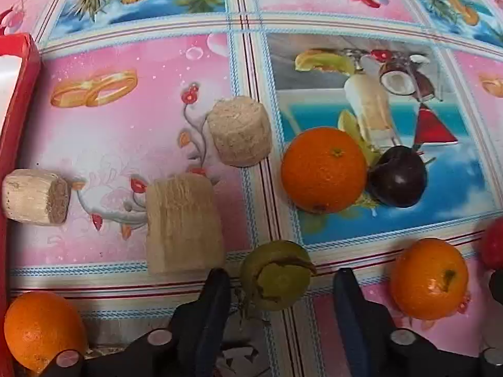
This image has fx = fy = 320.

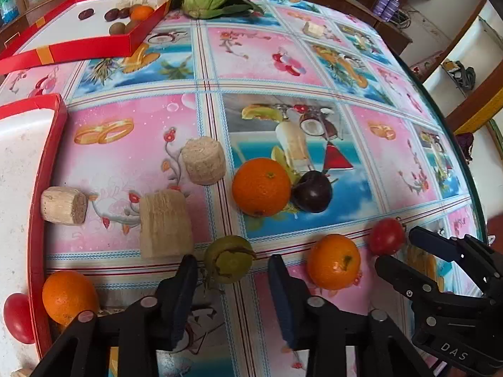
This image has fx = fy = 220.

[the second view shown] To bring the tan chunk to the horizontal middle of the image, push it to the right.
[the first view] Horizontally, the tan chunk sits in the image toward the left.
